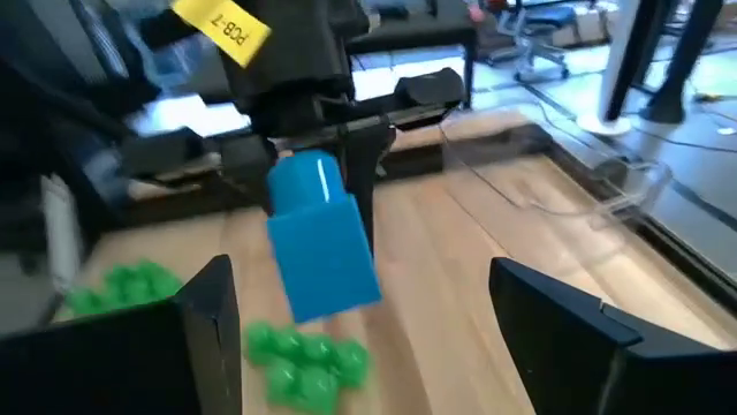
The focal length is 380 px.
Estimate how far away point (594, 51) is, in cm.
349.0
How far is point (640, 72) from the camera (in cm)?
249.5
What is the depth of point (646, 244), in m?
0.459
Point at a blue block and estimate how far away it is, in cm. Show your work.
Pixel: (316, 234)
Opposite edges: (308, 207), (339, 312)
Span in the image = √((339 - 308)² + (312 - 207)²) = 109 px
Physical span ≈ 3.8 cm
Distance = focal length × physical span / span in the image = 380 × 3.8 / 109 = 13.2 cm
